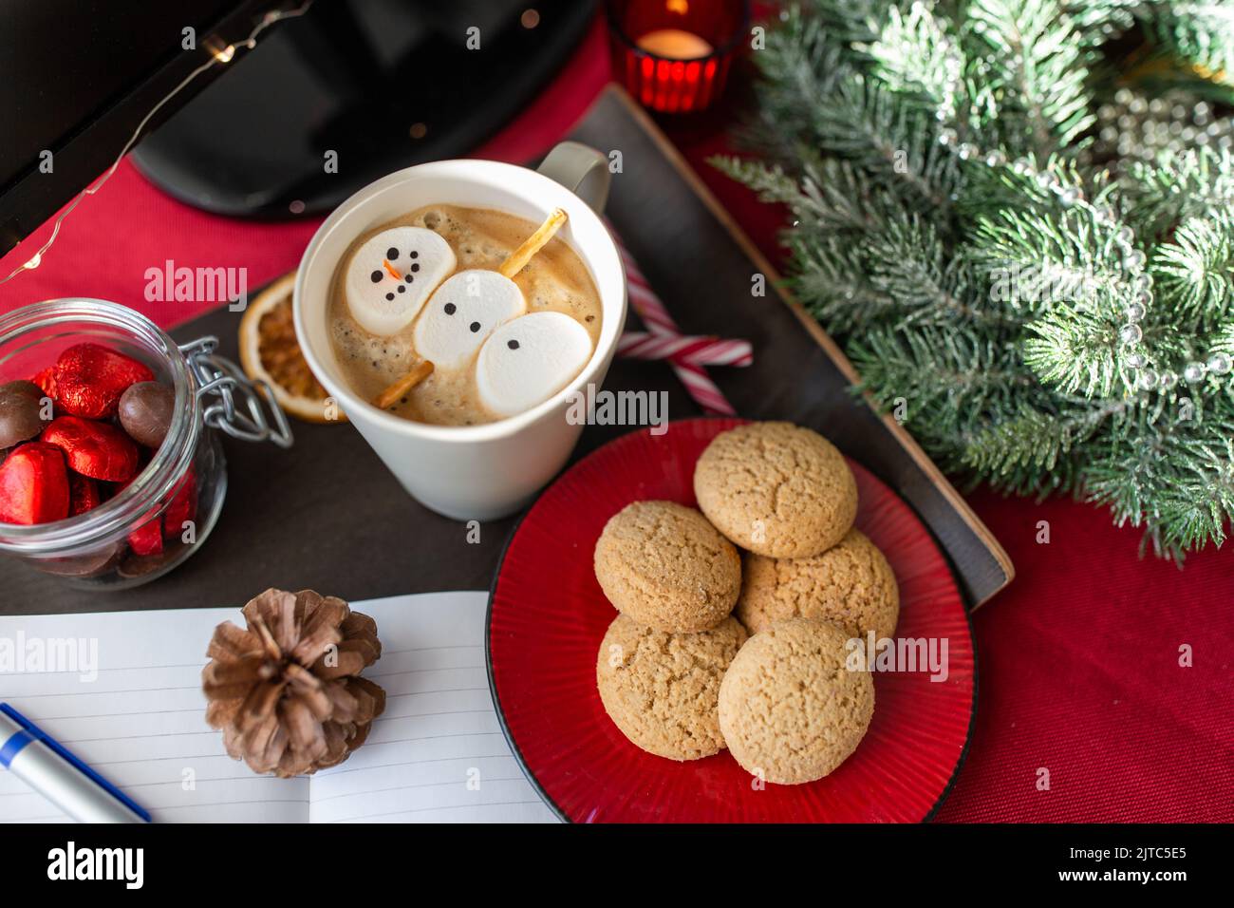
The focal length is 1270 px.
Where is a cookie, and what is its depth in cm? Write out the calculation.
Pixel: (823, 590)
Edges: (741, 591), (899, 588)
Apparent size = √((899 − 741)² + (591 − 588)²) = 158 px
Real size ≈ 5.2 cm
Depth = focal length × real size / apparent size = 1270 × 5.2 / 158 = 41.8 cm
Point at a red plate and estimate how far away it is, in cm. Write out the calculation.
Pixel: (714, 785)
Edges: (492, 608), (969, 727)
Apparent size = √((969 − 492)² + (727 − 608)²) = 492 px
Real size ≈ 16.1 cm
Depth = focal length × real size / apparent size = 1270 × 16.1 / 492 = 41.6 cm
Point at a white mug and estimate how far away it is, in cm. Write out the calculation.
Pixel: (504, 443)
Edges: (444, 513), (493, 160)
Apparent size = √((493 − 444)² + (513 − 160)²) = 356 px
Real size ≈ 11.4 cm
Depth = focal length × real size / apparent size = 1270 × 11.4 / 356 = 40.7 cm
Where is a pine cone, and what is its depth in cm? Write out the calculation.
Pixel: (292, 683)
Edges: (255, 769), (329, 596)
Apparent size = √((329 − 255)² + (769 − 596)²) = 188 px
Real size ≈ 5.8 cm
Depth = focal length × real size / apparent size = 1270 × 5.8 / 188 = 39.2 cm
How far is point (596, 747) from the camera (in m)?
0.41
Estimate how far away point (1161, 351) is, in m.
0.41
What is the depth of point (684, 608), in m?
0.40
